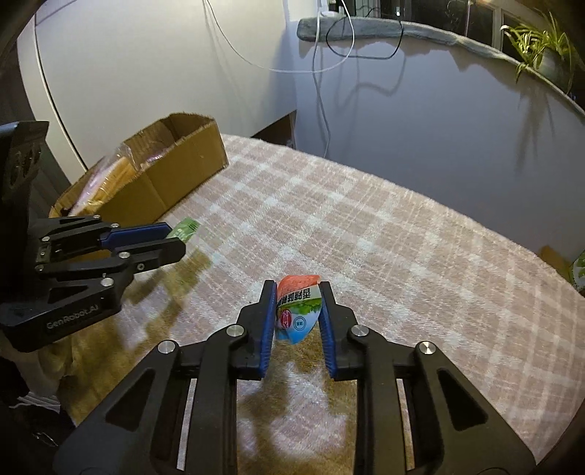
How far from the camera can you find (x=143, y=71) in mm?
267

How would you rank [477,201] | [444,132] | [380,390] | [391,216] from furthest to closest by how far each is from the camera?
[477,201], [444,132], [391,216], [380,390]

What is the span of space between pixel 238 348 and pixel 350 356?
3.9 cm

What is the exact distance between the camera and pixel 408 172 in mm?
603

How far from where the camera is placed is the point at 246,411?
106mm

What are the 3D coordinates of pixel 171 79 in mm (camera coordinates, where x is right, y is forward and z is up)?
(-247, 326, 305)

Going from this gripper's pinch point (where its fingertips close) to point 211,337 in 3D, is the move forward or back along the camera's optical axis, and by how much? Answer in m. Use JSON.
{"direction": "back", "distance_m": 0.058}

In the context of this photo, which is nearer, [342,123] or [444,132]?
[444,132]

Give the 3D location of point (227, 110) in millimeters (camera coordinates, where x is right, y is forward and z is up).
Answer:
(-166, 484, 300)

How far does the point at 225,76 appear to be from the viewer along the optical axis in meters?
0.42

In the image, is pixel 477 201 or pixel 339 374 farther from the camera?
pixel 477 201

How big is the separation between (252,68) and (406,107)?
416 mm

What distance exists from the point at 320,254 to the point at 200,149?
0.17 metres

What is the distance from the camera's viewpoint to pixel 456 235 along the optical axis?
17.0 centimetres

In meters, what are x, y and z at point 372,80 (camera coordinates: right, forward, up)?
(0.209, 0.476, 0.400)

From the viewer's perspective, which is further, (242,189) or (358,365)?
(242,189)

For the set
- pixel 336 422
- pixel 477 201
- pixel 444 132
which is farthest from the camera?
pixel 477 201

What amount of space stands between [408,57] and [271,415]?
2.172 feet

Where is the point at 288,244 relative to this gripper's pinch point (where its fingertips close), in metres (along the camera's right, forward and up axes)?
(-0.006, 0.057, 0.026)

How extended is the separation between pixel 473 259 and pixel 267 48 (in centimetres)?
65.5

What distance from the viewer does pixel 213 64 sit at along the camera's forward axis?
383 mm

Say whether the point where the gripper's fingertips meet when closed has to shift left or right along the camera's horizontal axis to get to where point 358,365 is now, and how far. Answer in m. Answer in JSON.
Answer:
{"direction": "right", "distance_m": 0.020}

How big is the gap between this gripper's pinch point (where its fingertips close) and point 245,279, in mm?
56

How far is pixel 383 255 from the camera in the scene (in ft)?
0.55

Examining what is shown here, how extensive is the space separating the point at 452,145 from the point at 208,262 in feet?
2.02

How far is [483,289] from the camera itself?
0.437 ft

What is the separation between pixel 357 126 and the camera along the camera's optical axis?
61.1cm
